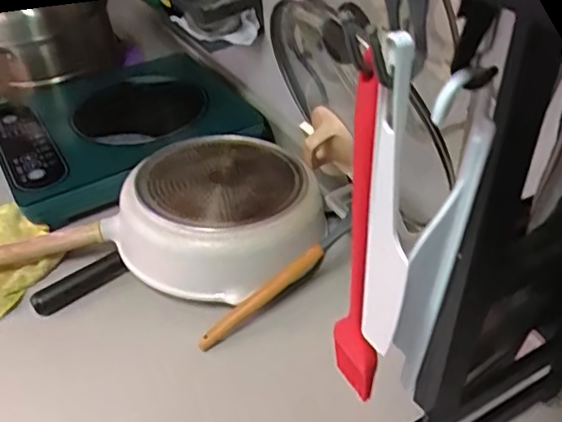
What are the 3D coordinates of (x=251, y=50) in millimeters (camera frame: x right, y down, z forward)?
(-49, -266, 950)

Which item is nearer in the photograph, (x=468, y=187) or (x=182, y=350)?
(x=468, y=187)

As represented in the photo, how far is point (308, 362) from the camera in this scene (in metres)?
0.718

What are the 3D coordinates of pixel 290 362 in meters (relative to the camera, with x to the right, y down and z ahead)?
(0.012, 0.189, 0.713)

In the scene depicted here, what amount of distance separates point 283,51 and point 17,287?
1.505 ft

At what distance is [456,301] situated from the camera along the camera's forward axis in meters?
0.366

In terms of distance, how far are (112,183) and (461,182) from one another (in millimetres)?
663

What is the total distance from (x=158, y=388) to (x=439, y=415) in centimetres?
35.3

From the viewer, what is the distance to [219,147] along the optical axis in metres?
0.831

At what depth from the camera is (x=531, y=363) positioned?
521mm

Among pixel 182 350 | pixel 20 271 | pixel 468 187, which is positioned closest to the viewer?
pixel 468 187

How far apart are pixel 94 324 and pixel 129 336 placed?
0.049 metres

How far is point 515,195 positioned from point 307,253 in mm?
378

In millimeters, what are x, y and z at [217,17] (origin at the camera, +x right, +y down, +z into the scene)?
(-102, -312, 927)

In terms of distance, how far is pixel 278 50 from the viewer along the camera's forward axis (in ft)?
2.269

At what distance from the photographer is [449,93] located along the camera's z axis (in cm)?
20.4

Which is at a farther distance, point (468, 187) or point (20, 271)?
point (20, 271)

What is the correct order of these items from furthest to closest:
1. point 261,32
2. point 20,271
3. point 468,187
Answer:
point 261,32, point 20,271, point 468,187

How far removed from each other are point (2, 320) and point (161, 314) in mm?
200

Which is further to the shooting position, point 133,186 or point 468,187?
point 133,186

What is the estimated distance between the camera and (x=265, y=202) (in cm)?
71.7

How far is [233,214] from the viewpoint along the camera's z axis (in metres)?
0.712

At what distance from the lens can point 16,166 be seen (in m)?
0.845
